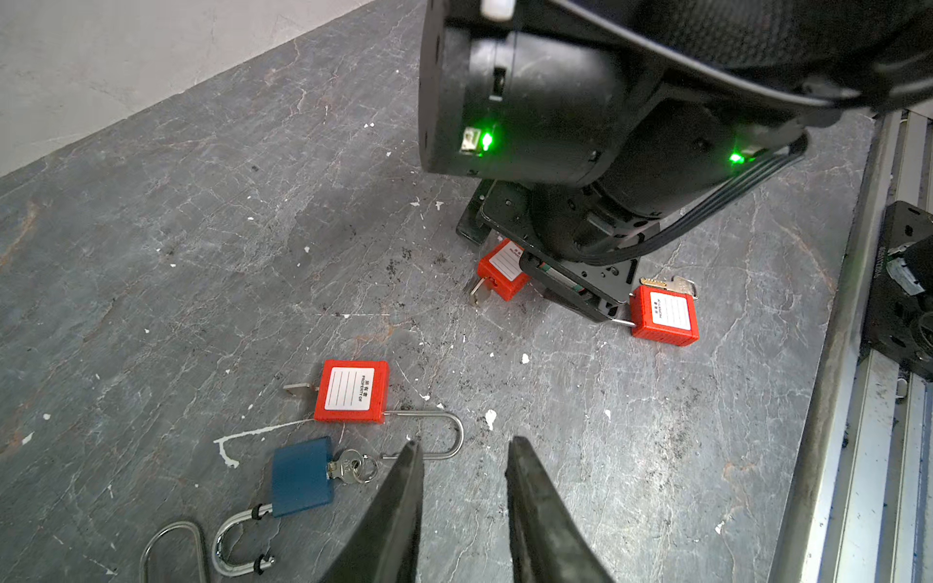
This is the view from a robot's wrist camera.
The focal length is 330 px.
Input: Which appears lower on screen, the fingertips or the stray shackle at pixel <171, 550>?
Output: the stray shackle at pixel <171, 550>
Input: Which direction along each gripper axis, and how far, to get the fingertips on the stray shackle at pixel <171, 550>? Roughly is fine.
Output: 18 centimetres to the left, 14 centimetres down, 5 centimetres forward
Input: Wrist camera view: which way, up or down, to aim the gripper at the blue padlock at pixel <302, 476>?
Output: down
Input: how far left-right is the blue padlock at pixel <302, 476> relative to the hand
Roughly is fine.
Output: 10 centimetres to the left
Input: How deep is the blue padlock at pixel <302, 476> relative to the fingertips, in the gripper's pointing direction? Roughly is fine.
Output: 7 centimetres
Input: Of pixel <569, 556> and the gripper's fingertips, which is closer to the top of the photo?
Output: the gripper's fingertips
